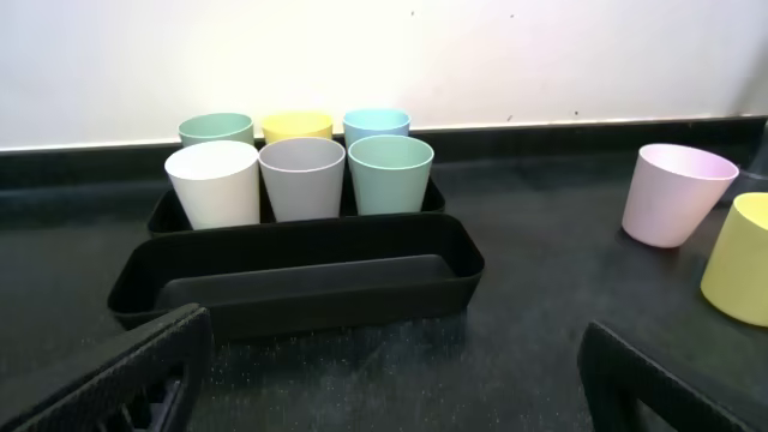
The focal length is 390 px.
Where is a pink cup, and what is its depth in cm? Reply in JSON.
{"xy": [678, 190], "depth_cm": 36.1}
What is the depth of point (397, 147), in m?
0.401
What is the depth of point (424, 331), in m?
0.307
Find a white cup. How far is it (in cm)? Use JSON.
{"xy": [211, 166], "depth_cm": 36.7}
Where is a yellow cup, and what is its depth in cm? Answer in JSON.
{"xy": [297, 124], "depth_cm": 46.9}
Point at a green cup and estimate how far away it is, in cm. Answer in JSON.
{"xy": [390, 157], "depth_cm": 40.5}
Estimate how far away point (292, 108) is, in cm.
48.2
